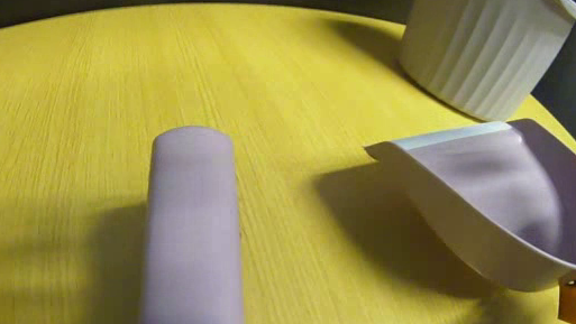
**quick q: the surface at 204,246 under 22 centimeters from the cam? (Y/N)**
Y

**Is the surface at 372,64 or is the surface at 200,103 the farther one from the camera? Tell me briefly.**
That's the surface at 372,64.

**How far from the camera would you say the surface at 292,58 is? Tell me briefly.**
It's roughly 42.7 centimeters from the lens.

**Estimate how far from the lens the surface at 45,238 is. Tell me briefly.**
Depth: 17.5 centimeters.

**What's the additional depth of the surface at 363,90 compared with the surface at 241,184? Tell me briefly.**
Estimated 16.0 centimeters.

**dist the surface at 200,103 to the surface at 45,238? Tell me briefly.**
About 18.7 centimeters apart.

